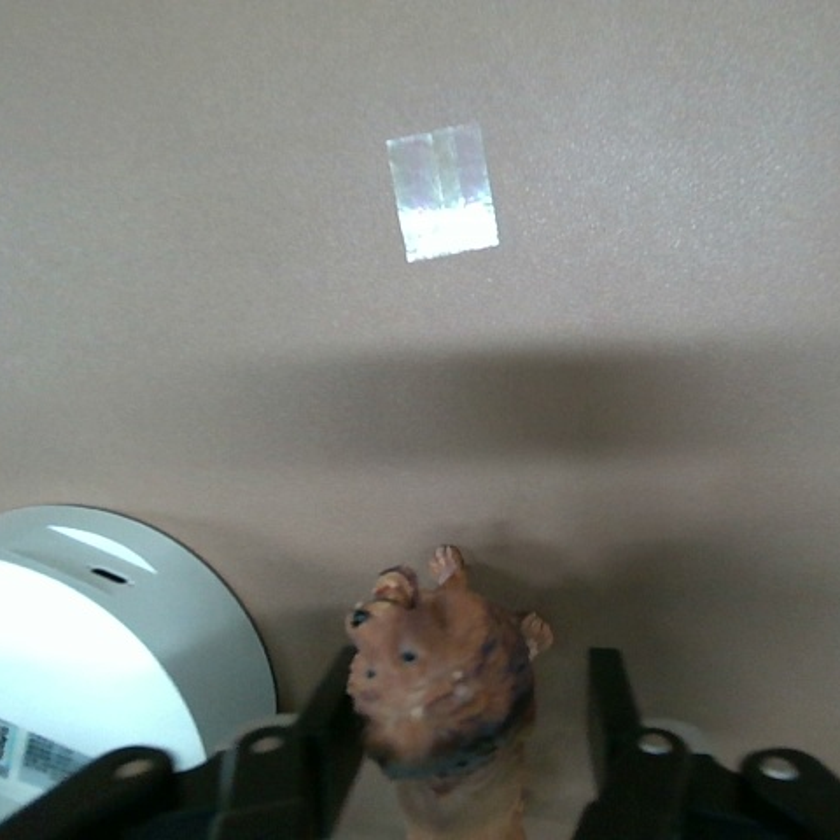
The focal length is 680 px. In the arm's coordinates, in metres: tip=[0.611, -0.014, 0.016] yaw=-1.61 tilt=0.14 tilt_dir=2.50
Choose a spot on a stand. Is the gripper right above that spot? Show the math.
Stand: at (98, 648)
Where the gripper would land: (479, 684)
Gap right in the image ≈ -0.088 m
Gap up in the image ≈ 0.014 m
Image right, in the arm's axes = (cos(yaw), sin(yaw)) = (cos(-1.61), sin(-1.61)) = (-0.039, -0.999)
Image up, in the arm's axes = (-sin(yaw), cos(yaw)) = (0.999, -0.039)
Move = gap right × image right + gap up × image up = -0.088 × (-0.039, -0.999) + 0.014 × (0.999, -0.039) = (0.017, 0.087) m
Goal = tip + move = (0.611, -0.014) + (0.017, 0.087) = (0.628, 0.073) m
Distance to move = √(0.017² + 0.087²) = 0.089 m
Lined up (within 0.02 m)? 0.089 ≥ 0.02, so no
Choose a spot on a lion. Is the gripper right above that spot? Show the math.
Lion: at (441, 672)
Where the gripper would land: (479, 684)
Gap right in the image ≈ 0.000 m
Gap up in the image ≈ 0.028 m
Image right, in the arm's axes = (cos(yaw), sin(yaw)) = (cos(-1.61), sin(-1.61)) = (-0.039, -0.999)
Image up, in the arm's axes = (-sin(yaw), cos(yaw)) = (0.999, -0.039)
Move = gap right × image right + gap up × image up = 0.000 × (-0.039, -0.999) + 0.028 × (0.999, -0.039) = (0.028, -0.001) m
Goal = tip + move = (0.611, -0.014) + (0.028, -0.001) = (0.639, -0.015) m
Distance to move = √(0.028² + (-0.001)²) = 0.028 m
Lined up (within 0.02 m)? 0.028 ≥ 0.02, so no
